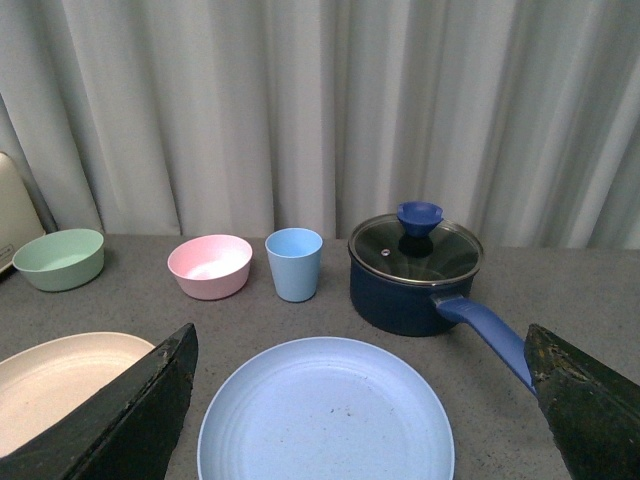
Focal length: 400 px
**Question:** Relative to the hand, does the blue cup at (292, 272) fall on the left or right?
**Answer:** left

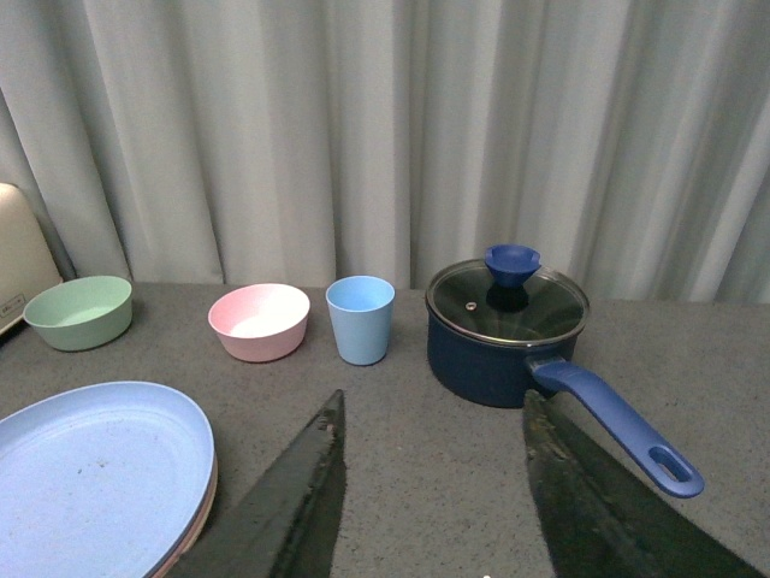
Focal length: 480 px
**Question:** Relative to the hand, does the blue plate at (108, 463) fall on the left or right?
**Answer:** left

